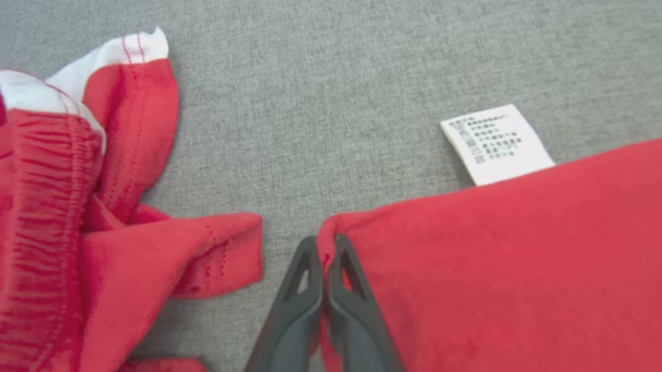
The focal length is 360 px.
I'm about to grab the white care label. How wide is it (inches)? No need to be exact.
1 inch
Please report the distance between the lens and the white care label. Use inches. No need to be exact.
5 inches
